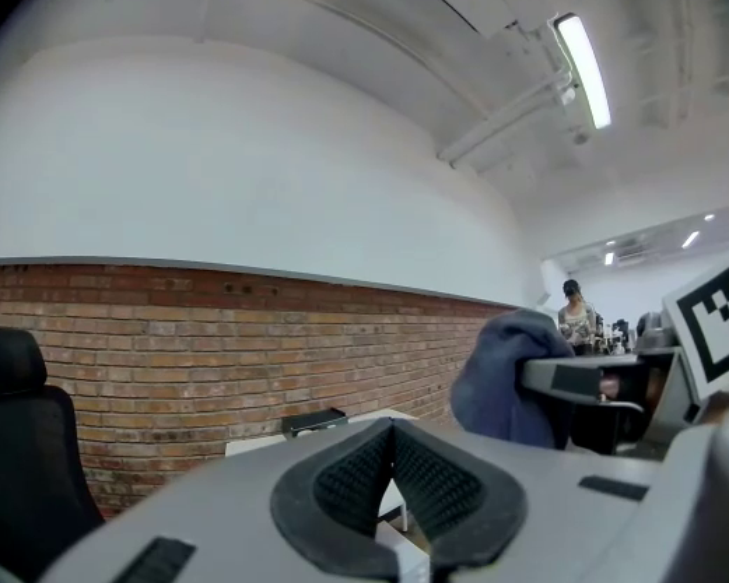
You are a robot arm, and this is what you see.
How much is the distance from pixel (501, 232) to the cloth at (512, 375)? 8.8 ft
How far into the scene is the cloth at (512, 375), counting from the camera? 0.5 ft
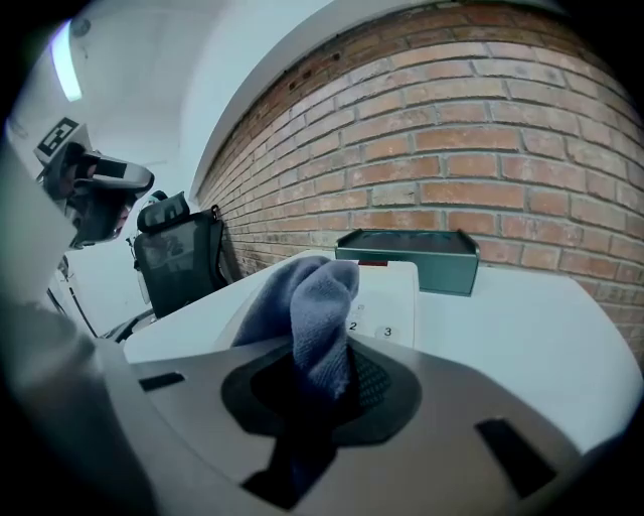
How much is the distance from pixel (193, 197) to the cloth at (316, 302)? 8.7 ft
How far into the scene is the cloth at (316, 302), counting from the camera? 0.3 ft
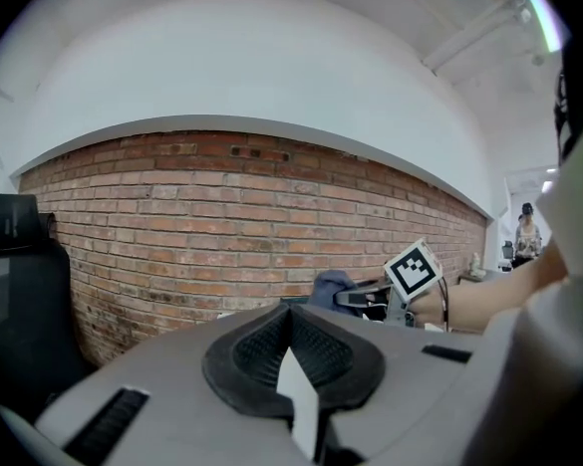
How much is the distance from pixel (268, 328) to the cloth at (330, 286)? 0.8 ft
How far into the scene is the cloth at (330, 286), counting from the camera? 0.9 ft
